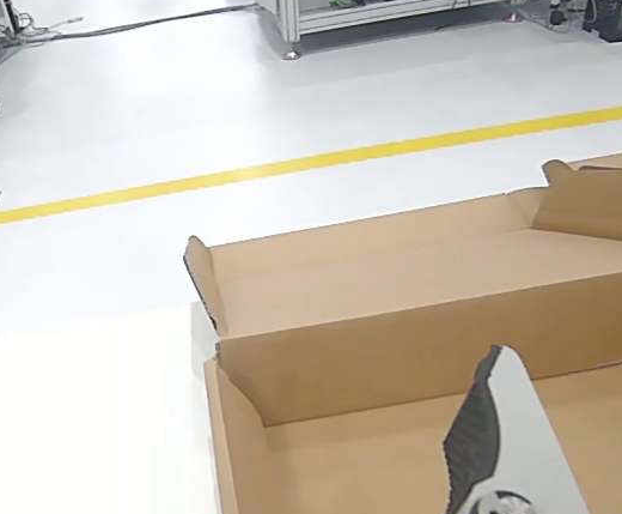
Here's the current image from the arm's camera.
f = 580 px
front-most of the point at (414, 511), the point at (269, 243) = The point at (414, 511)
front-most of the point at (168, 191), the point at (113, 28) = The point at (168, 191)
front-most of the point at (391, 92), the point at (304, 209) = The point at (304, 209)
